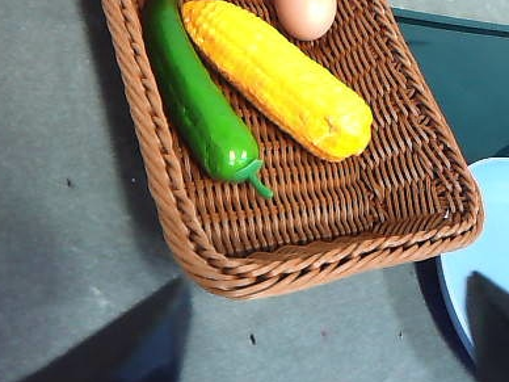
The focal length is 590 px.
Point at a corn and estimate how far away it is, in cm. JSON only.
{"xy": [284, 82], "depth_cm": 35.4}
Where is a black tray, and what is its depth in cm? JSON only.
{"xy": [505, 101], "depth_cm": 55.0}
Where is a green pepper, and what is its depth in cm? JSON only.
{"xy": [222, 143], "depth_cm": 32.0}
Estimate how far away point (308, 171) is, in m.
0.379
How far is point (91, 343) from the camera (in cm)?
9.3
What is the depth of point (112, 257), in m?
0.304
